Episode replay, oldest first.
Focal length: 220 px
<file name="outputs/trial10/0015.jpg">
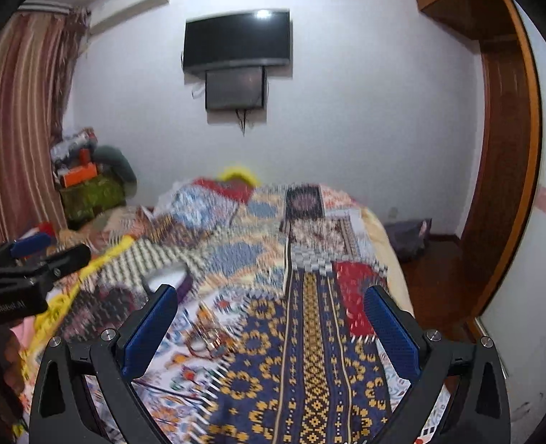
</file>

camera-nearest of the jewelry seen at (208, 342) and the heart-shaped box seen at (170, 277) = the jewelry
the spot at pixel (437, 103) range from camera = 46.8 inches
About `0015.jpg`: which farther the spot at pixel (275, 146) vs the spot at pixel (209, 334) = the spot at pixel (275, 146)
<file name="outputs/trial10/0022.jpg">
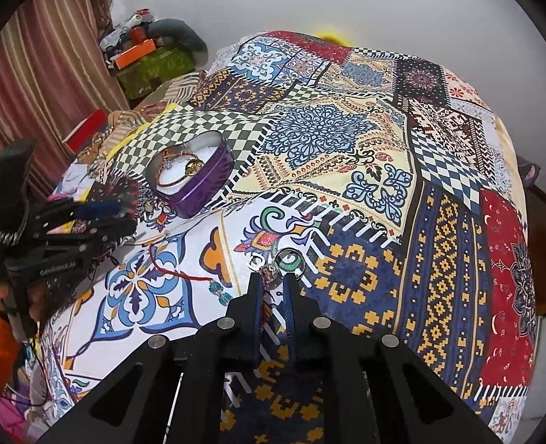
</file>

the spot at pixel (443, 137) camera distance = 10.0 inches
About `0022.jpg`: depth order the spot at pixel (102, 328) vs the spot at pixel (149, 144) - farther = the spot at pixel (149, 144)
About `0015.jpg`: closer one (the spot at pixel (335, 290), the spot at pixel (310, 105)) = the spot at pixel (335, 290)
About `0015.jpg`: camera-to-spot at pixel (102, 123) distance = 53.8 inches
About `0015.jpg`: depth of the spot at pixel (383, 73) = 45.8 inches
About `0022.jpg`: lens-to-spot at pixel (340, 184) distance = 6.3 inches
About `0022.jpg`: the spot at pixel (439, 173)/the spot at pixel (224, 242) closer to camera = the spot at pixel (224, 242)
